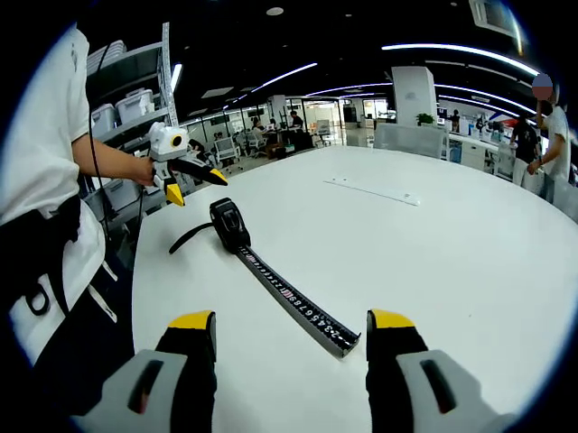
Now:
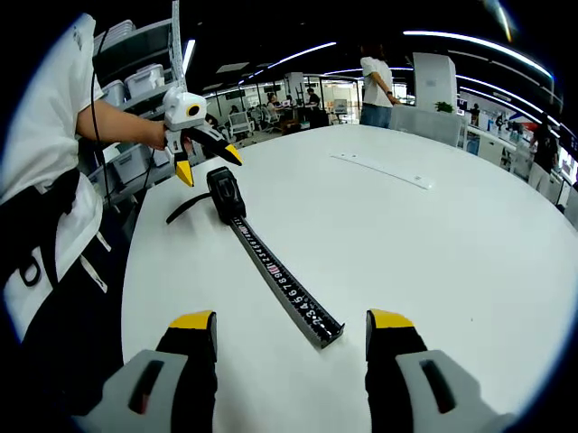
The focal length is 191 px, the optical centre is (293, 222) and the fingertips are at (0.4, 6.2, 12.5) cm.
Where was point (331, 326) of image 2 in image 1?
[348, 337]
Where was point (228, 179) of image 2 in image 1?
[233, 211]
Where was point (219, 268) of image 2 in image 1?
[232, 296]
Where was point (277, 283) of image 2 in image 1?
[293, 306]
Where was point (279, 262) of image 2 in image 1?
[291, 287]
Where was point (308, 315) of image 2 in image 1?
[326, 330]
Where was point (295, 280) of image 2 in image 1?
[310, 302]
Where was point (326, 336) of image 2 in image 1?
[346, 346]
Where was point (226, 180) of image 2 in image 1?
[231, 212]
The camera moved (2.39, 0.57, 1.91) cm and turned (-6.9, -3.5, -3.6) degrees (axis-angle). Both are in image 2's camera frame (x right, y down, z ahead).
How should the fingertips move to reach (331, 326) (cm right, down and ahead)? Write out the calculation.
In image 1: (348, 337)
Lens distortion: too large to triangulate
Depth ≈ 14.2 cm
Right of the camera ≈ 3.2 cm
Down from the camera ≈ 8.8 cm
From the fingertips = (right, down, depth) - fingertips = (3.2, 8.8, 14.2) - (0.4, 6.2, 12.5) = (2.8, 2.6, 1.7) cm
Is that point where the fingertips would close? no
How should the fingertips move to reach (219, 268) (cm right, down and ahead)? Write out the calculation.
In image 1: (232, 296)
Lens distortion: small
Without the rotation = (232, 296) rotated by (6.9, 3.5, 3.6) degrees = (243, 266)
Disparity in x = 243 - 219 = 24 px
Pixels from centre = 243 - 293 = -50 px
Depth = (focal length * move right - pixels from centre * move ahead) / disparity = (191 * 2.39 - (-50) * 1.91) / 24 = (456.49 - (-95.5)) / 24 = 551.99 / 24 = 23.0 cm
Right of the camera ≈ -9.6 cm
Down from the camera ≈ 6.0 cm
From the fingertips = (right, down, depth) - fingertips = (-9.6, 6.0, 23.0) - (0.4, 6.2, 12.5) = (-10.0, -0.2, 10.5) cm
Is that point where the fingertips would close? no
